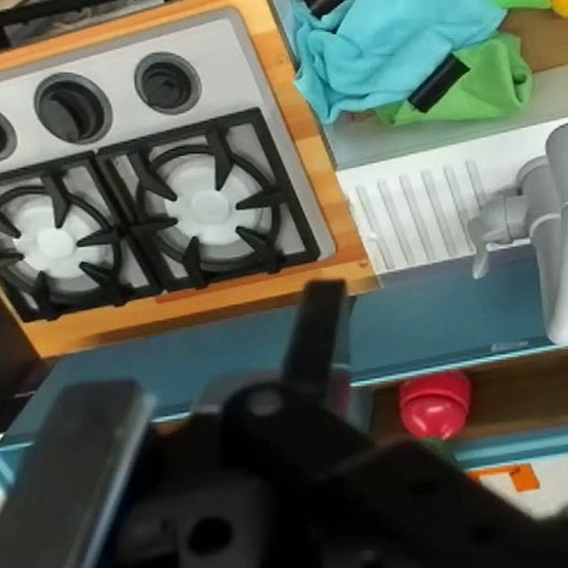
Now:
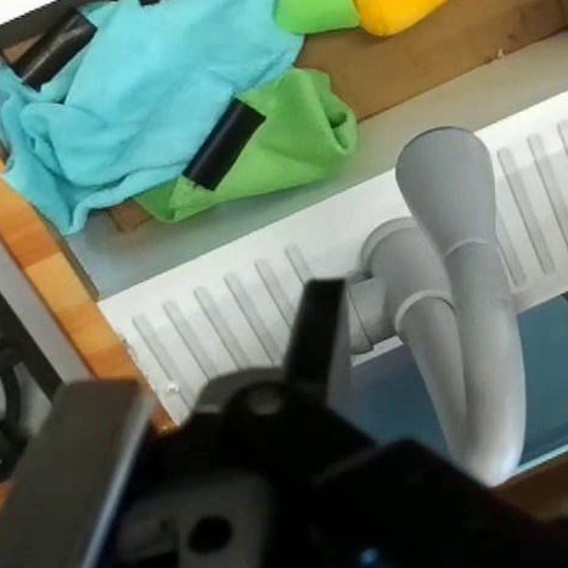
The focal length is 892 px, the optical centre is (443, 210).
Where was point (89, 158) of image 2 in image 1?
[347, 75]
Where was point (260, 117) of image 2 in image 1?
[466, 68]
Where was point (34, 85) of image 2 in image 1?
[317, 15]
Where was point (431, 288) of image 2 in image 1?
[556, 214]
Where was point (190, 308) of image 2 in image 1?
[395, 187]
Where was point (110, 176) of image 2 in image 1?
[359, 91]
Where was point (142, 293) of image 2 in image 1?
[365, 171]
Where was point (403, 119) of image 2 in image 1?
out of view
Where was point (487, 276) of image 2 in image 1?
out of view
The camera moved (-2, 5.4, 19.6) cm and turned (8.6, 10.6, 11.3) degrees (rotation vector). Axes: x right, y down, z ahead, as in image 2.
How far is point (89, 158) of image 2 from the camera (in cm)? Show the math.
Same point in image 1: (347, 75)
Lens distortion: small
Corrected for the turn = (347, 75) rotated by (-8.6, -10.6, -11.3) degrees = (165, 245)
Parallax in y = 245 - 158 = 87 px
Pixels from centre = 245 - 210 = 35 px
Depth = (focal length * move down - pixels from centre * move ahead) / parallax = (892 * 5.4 - 35 * 19.6) / 87 = (4816.8 - 686) / 87 = 4130.8 / 87 = 47.5 cm
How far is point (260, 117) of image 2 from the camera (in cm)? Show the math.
Same point in image 1: (466, 68)
Lens distortion: small
Corrected for the turn = (466, 68) rotated by (-8.6, -10.6, -11.3) degrees = (286, 216)
Parallax in y = 216 - 117 = 99 px
Pixels from centre = 216 - 210 = 6 px
Depth = (focal length * move down - pixels from centre * move ahead) / parallax = (892 * 5.4 - 6 * 19.6) / 99 = (4816.8 - 117.6) / 99 = 4699.2 / 99 = 47.5 cm
